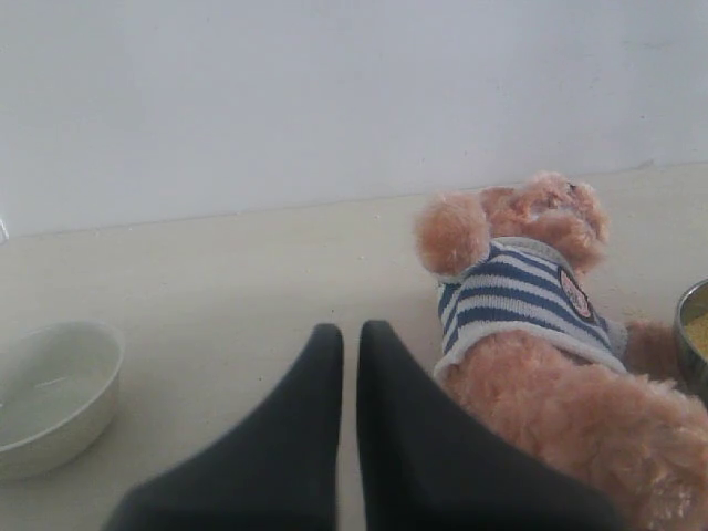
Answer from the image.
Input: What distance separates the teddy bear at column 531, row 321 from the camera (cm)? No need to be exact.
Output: 31 centimetres.
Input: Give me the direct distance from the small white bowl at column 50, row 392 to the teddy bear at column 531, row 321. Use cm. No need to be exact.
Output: 36 centimetres.
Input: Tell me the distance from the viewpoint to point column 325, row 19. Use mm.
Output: 641 millimetres.
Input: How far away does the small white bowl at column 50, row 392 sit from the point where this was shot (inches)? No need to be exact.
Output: 17 inches.
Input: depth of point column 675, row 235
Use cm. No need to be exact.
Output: 57 centimetres.
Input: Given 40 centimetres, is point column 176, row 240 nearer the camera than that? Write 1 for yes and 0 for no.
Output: 0
